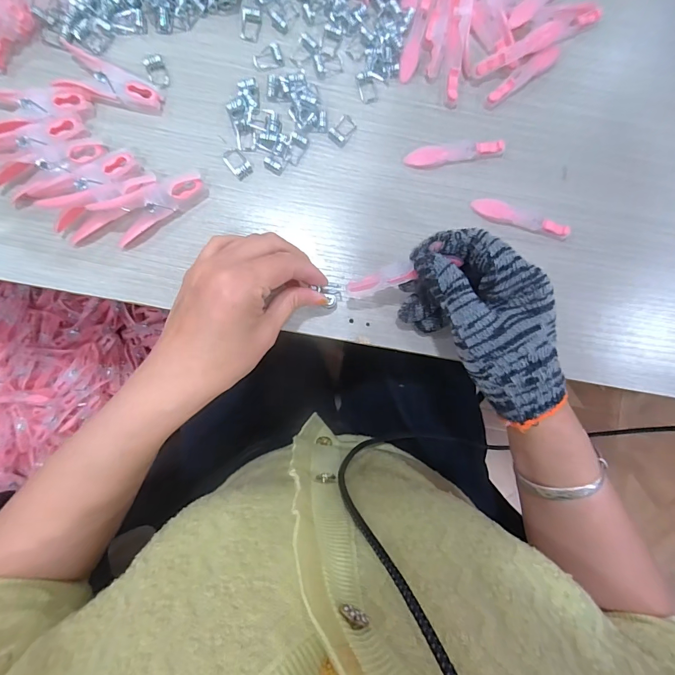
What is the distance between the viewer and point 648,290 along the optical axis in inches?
11.97

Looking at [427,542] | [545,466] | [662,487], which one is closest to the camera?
[427,542]

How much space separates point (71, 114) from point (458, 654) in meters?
0.414

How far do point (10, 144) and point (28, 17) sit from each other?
10.1 centimetres

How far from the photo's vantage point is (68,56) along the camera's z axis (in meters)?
0.297

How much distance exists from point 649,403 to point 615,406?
86 mm

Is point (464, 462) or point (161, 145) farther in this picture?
point (464, 462)

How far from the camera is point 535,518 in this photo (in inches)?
11.66

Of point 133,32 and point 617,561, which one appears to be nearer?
point 617,561

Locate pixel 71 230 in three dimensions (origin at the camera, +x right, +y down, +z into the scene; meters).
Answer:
(-0.205, -0.082, 0.292)

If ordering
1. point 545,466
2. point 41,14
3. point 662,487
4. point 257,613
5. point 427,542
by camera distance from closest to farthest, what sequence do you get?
1. point 257,613
2. point 427,542
3. point 545,466
4. point 41,14
5. point 662,487

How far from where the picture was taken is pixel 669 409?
103.4cm

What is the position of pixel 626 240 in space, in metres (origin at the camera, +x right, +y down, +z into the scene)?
(0.230, -0.077, 0.302)

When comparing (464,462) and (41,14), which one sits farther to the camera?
(464,462)

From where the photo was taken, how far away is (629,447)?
1.029 m

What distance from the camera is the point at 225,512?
0.233 meters

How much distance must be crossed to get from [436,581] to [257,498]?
4.60 inches

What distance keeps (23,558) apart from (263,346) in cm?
20.8

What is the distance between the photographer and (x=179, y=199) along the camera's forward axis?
289mm

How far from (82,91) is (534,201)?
1.176 ft

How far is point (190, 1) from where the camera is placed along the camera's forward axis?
296 mm

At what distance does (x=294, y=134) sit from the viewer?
29.9 cm

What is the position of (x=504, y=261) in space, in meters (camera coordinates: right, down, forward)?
(0.100, -0.046, 0.228)
